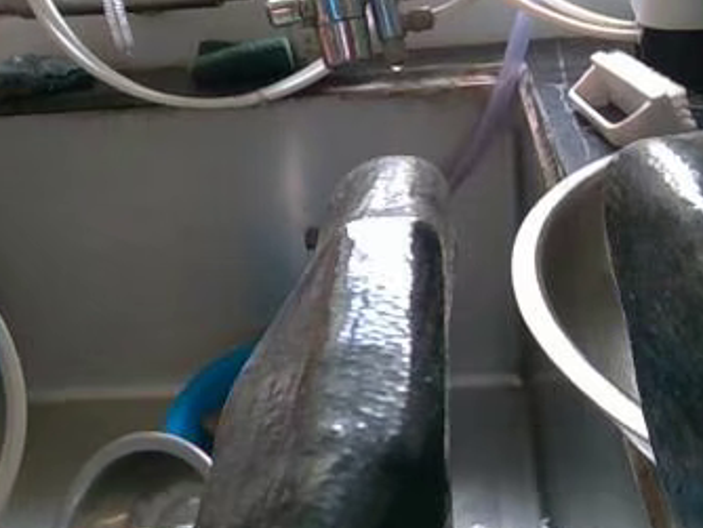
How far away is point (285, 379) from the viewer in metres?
0.06

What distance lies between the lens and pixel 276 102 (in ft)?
1.68

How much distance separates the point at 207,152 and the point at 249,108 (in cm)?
4.3

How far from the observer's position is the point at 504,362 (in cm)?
56.0

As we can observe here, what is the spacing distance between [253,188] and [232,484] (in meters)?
0.49

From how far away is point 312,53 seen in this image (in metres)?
0.52

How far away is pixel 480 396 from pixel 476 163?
0.15m

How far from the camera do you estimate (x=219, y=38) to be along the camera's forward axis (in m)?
0.54

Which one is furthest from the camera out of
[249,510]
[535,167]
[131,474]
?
[131,474]

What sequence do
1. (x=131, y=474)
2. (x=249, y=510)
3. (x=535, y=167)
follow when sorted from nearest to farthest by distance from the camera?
(x=249, y=510)
(x=535, y=167)
(x=131, y=474)

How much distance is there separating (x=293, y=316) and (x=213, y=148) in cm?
47.8

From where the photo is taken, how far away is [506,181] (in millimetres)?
506

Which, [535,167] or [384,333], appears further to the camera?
[535,167]

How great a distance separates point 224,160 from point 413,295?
481mm

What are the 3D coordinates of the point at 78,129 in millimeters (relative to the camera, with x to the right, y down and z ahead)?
(-173, -87, 541)

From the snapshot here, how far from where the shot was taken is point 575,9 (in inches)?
17.46

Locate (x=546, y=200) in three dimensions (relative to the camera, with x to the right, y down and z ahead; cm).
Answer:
(4.9, -1.6, 21.0)

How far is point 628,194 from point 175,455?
0.39m

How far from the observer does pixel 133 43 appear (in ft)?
1.75

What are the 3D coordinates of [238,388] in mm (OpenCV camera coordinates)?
(-9, 10, 69)

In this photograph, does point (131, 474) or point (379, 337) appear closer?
point (379, 337)

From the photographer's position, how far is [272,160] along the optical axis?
53.3cm
